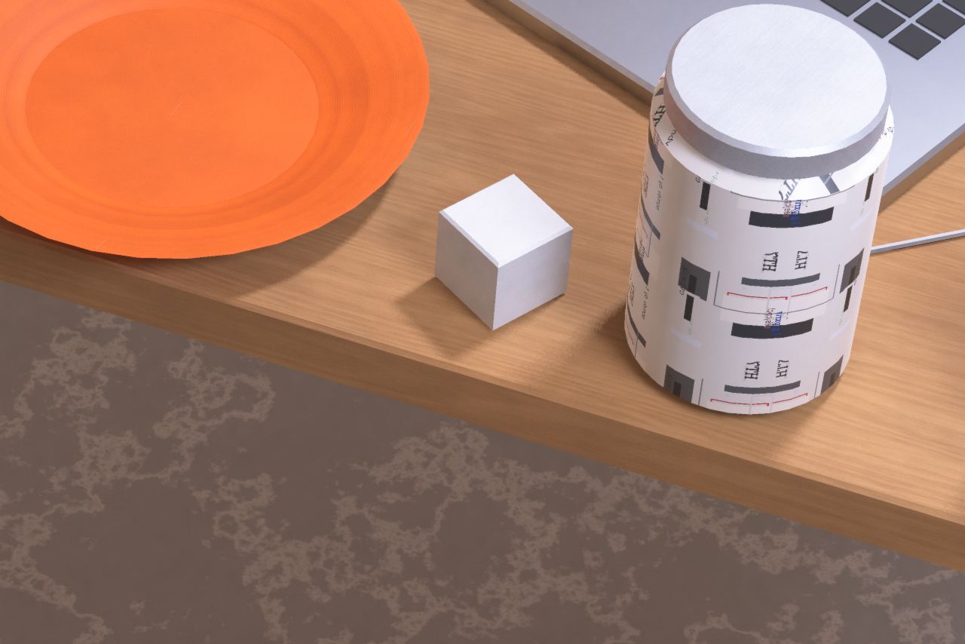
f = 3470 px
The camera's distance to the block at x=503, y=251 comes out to 1.34 m.
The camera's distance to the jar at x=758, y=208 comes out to 1.25 m.
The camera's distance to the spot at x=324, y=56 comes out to 1.46 m.
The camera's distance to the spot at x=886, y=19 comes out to 1.49 m.
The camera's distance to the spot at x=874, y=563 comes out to 2.46 m.
